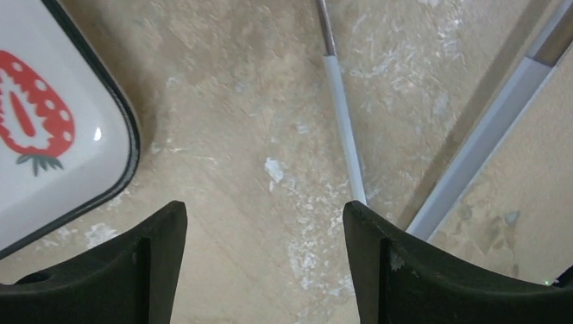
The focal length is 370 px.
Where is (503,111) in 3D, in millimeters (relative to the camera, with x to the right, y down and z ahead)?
(112, -26, 196)

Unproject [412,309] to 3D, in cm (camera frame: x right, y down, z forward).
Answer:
(2.7, 3.2, 8.1)

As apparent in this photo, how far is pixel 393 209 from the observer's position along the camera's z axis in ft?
0.755

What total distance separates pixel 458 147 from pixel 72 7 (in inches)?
8.56

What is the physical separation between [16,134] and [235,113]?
124 millimetres

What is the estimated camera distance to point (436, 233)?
23.4cm

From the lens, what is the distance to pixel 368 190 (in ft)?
0.737

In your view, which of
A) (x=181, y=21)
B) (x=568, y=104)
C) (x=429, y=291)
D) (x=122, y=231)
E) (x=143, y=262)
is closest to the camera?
(x=429, y=291)

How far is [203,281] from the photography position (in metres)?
0.250

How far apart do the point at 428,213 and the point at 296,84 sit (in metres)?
0.111

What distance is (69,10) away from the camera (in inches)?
7.10

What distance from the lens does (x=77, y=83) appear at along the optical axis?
191 millimetres

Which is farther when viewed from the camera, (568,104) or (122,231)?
(122,231)

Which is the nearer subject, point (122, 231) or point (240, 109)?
point (240, 109)

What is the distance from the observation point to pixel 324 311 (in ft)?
0.861

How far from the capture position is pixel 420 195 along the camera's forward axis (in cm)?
22.6

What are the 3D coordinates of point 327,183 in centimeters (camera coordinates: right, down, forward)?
(2.4, 1.3, 22.2)

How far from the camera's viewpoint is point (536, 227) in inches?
9.34

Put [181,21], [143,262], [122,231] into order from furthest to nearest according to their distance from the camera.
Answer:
[122,231], [181,21], [143,262]

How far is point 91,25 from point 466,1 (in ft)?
0.607

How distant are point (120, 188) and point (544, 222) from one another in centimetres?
25.5

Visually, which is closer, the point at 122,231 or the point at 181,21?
the point at 181,21

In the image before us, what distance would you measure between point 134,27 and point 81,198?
0.102m
